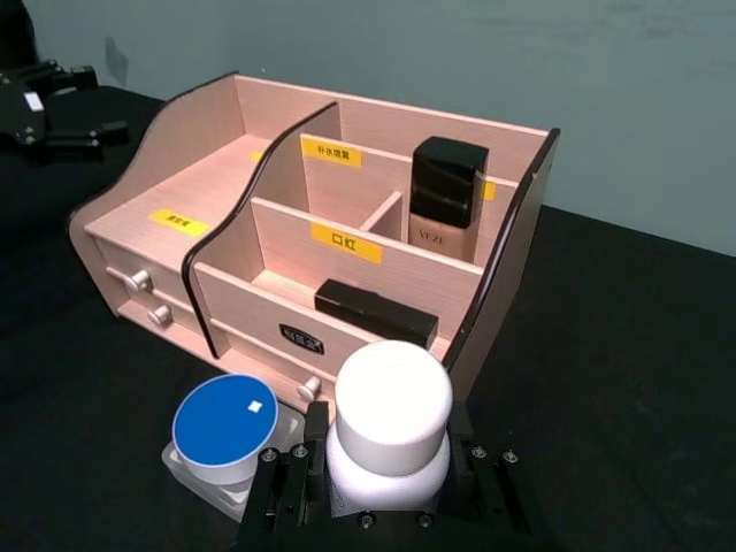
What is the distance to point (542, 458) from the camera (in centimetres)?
26.6

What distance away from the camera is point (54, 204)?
1.626 ft

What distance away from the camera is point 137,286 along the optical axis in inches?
12.01

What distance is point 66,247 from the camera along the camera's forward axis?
1.428 feet

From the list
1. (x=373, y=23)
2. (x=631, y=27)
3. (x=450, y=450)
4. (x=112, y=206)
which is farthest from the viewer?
(x=373, y=23)

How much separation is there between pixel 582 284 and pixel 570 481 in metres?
0.17

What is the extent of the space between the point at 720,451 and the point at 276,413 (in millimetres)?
260

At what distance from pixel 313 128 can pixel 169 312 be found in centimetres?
17.3

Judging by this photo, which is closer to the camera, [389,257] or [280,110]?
[389,257]

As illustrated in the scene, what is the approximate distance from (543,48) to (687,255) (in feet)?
0.73

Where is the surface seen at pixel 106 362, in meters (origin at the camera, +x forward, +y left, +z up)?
(0.328, 0.189, -0.063)

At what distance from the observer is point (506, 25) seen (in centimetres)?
40.5

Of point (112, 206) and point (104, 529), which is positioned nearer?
point (104, 529)

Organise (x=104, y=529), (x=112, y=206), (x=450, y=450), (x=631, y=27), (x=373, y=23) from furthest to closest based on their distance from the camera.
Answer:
(x=373, y=23)
(x=631, y=27)
(x=112, y=206)
(x=104, y=529)
(x=450, y=450)

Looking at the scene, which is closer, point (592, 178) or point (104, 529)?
point (104, 529)

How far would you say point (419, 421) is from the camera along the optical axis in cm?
12.3

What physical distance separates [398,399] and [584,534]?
18.1 centimetres

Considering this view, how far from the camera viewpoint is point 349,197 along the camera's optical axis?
33.1cm

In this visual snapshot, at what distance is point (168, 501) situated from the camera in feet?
0.83

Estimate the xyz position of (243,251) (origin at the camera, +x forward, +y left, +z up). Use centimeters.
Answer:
(30.6, 8.2, 1.7)

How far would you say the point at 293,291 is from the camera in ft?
1.03

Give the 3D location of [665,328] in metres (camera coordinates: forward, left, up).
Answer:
(0.336, -0.225, -0.039)

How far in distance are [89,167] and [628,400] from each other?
620 mm
